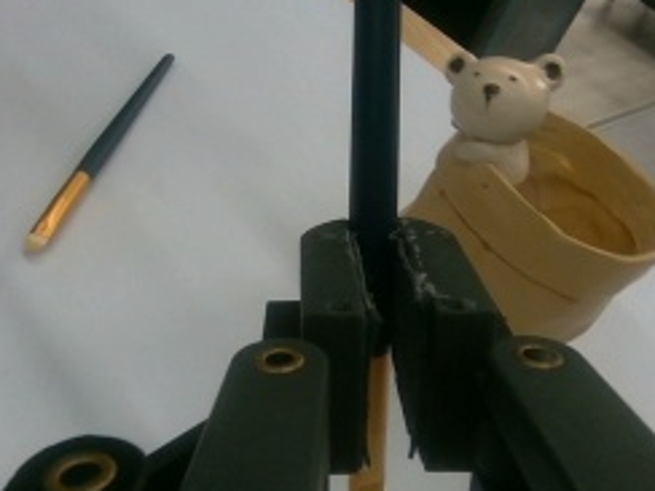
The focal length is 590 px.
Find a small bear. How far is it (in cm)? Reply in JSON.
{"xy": [503, 84], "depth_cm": 16.1}
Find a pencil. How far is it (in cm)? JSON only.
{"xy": [63, 202], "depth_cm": 20.9}
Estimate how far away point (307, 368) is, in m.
0.07
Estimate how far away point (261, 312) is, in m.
0.21
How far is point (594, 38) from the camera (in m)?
2.83
